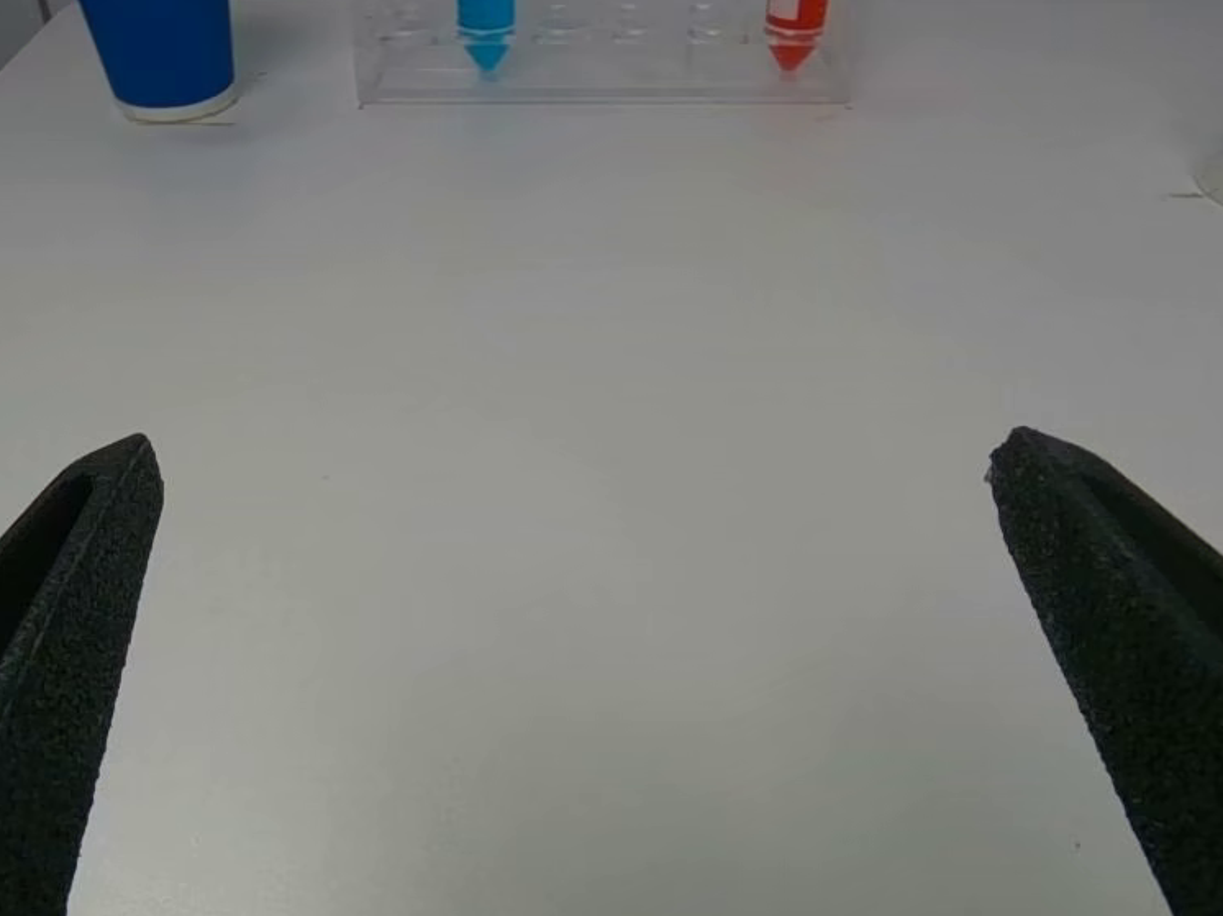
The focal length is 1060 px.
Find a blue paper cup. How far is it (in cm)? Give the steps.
Position in the image: (156, 82)
Edge pixels: (86, 19), (228, 10)
Apparent span = √((228 − 86)² + (19 − 10)²) = 142 px
Real span ≈ 6.4 cm
Depth = focal length × real span ÷ apparent span = 1060 × 6.4 ÷ 142 = 47.8 cm
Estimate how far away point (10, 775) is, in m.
0.081
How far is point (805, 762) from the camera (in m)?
0.244
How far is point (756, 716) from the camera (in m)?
0.254
